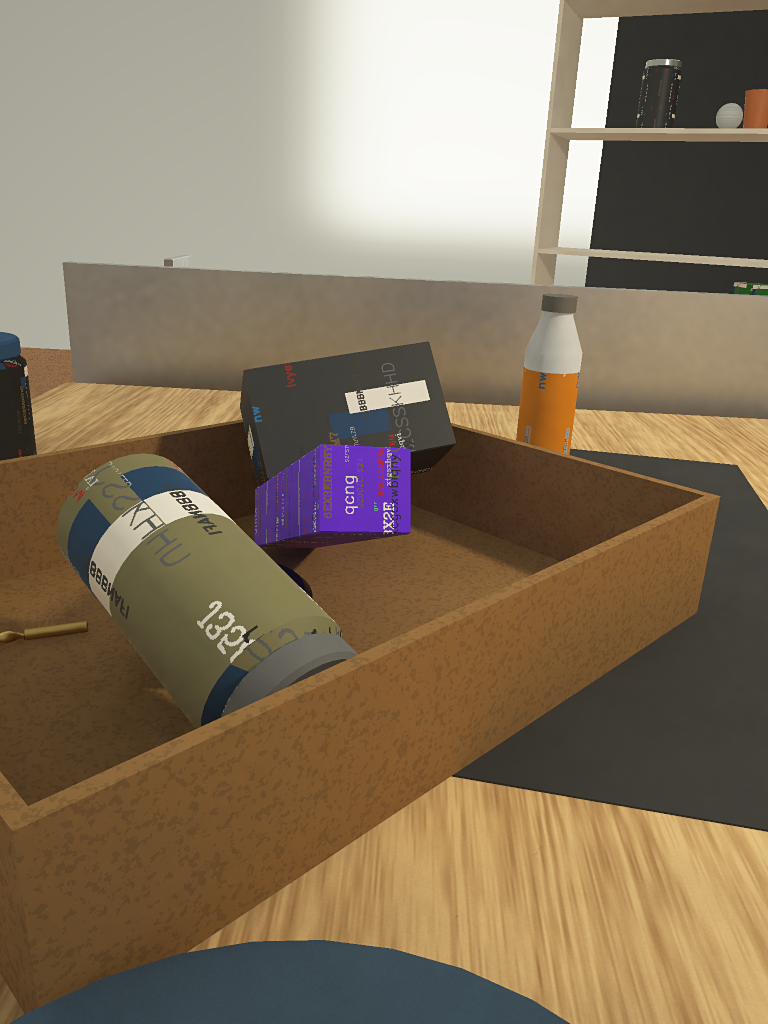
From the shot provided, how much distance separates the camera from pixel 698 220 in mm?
4492

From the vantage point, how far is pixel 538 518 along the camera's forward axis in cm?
55.4

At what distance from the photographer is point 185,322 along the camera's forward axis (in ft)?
3.392

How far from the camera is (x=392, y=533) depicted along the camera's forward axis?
1.201 feet

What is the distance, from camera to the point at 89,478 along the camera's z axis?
13.85 inches

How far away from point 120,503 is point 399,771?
0.158m

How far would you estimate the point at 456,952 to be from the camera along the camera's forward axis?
10.23 inches

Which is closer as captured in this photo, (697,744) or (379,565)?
(697,744)

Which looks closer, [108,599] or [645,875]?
[645,875]

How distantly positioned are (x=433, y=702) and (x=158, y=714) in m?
0.133

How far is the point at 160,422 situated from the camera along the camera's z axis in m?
0.856

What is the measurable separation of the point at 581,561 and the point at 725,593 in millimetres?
200

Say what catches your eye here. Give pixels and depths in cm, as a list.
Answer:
- bottle (551, 377): 70.4 cm

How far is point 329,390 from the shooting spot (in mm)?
513

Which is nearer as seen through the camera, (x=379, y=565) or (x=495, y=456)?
(x=379, y=565)

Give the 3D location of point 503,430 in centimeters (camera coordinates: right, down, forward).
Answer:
(13.1, -8.9, 88.8)

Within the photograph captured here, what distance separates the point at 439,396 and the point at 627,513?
140 millimetres

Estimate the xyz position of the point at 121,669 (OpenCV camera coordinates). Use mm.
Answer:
(-130, 78, 399)
